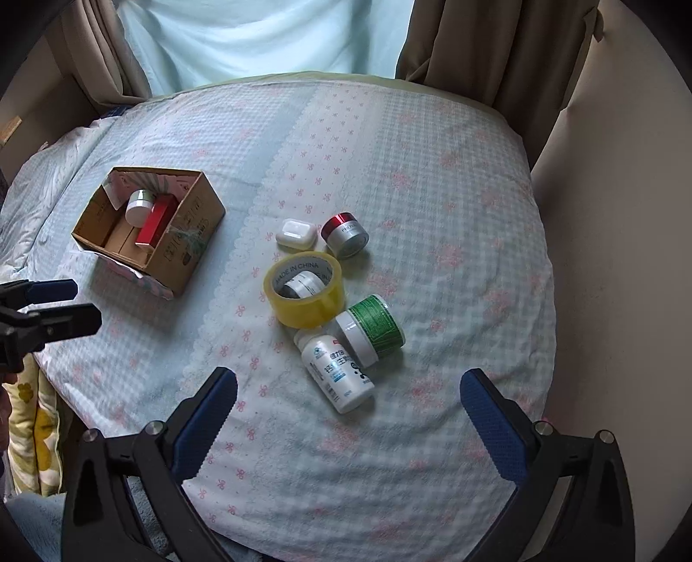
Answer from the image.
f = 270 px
Q1. Which side of the image centre is crowded by the open cardboard box seen at column 190, row 255, left or right?
A1. left

Q2. Of the two sideways gaps around the open cardboard box seen at column 190, row 255, is the gap to the left border the larger one?
A2. no

